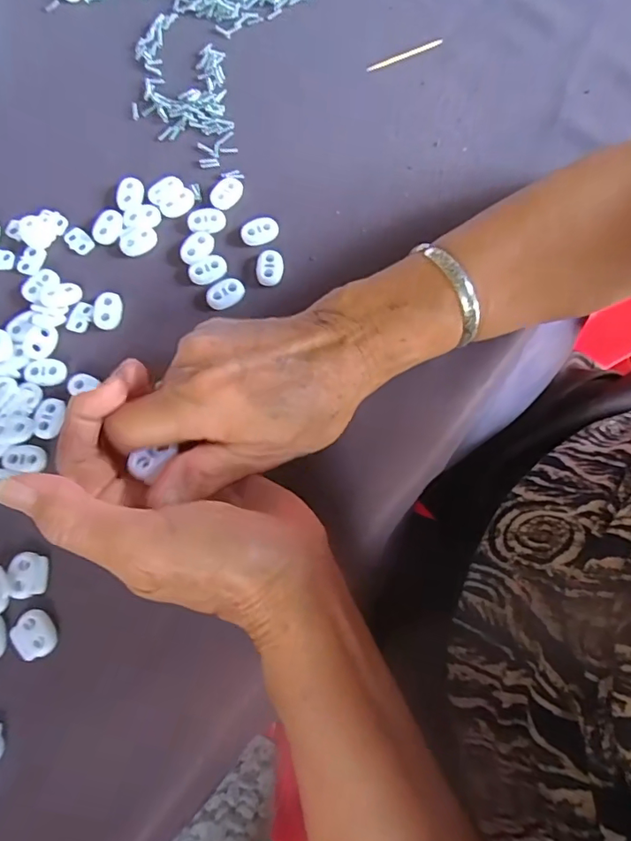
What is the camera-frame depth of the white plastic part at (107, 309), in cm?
30.2
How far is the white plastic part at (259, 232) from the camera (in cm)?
31.5
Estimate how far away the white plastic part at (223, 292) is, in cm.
30.4
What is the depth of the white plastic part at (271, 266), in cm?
30.8
